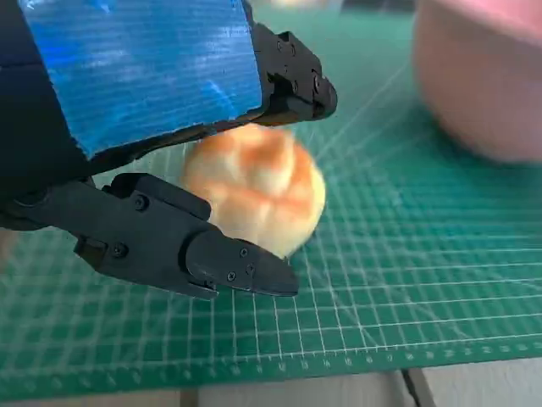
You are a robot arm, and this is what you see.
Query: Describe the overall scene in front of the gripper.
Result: Black robotic fingers, one partly covered in blue tape, reach over a green mat marked with a white grid. A round, golden-brown bun-like item sits on the mat by the fingers. Part of a pink, rounded container is visible at the upper right.
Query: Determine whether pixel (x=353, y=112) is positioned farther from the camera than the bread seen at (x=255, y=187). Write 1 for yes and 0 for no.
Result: 1
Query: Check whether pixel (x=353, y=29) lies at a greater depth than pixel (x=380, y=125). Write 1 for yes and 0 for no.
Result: 1
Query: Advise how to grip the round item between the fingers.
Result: Close the fingers gently around its sides so it isn't squashed.
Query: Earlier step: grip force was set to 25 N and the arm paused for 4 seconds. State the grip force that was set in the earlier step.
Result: 25 N
